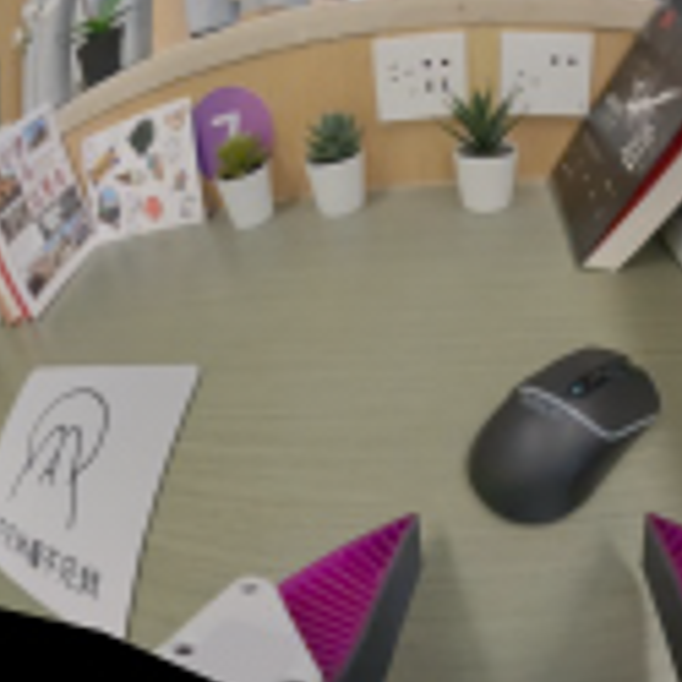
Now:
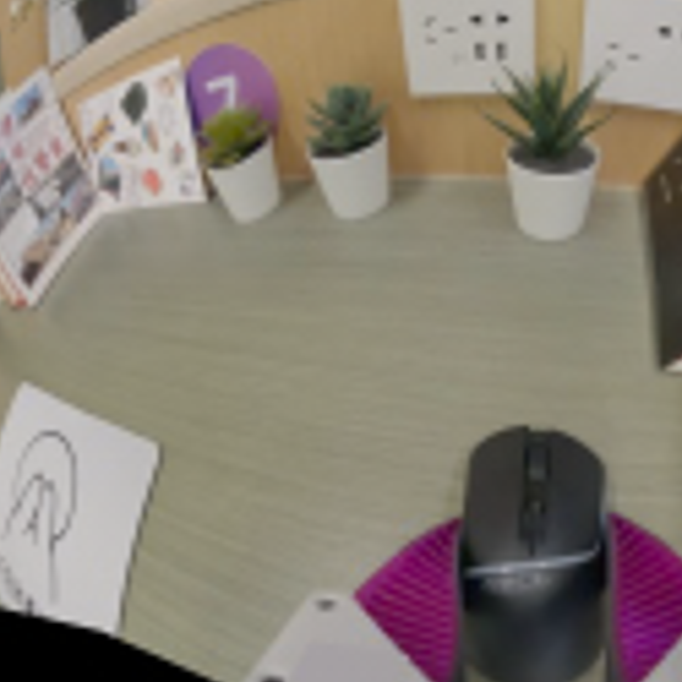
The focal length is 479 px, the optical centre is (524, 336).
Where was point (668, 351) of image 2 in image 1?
[581, 256]
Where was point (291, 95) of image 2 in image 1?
[285, 128]
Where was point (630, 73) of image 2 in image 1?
[533, 93]
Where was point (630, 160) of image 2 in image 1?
[539, 157]
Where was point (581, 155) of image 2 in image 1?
[505, 147]
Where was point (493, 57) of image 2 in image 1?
[439, 90]
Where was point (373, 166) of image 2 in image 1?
[353, 175]
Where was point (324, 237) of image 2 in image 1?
[318, 228]
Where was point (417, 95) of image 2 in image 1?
[385, 122]
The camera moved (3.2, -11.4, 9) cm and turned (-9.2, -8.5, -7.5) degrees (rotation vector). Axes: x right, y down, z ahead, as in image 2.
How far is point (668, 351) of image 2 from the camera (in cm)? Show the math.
Match in image 1: (581, 256)
Lens distortion: small
Corrected for the turn = (581, 256) rotated by (9.2, 8.5, 7.5) degrees = (675, 184)
Disparity in y = 184 - 351 = -167 px
Pixels from centre = 184 - 336 = -152 px
Depth = (focal length × move down - pixels from centre × move ahead) / disparity = (479 × (-11.4) - (-152) × 9) / (-167) = (-5460.6 - (-1368)) / (-167) = -4092.6 / (-167) = 24.5 cm
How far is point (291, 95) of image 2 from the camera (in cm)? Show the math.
Match in image 1: (285, 128)
Lens distortion: too large to triangulate
Depth by eye ≈ 30.4 cm
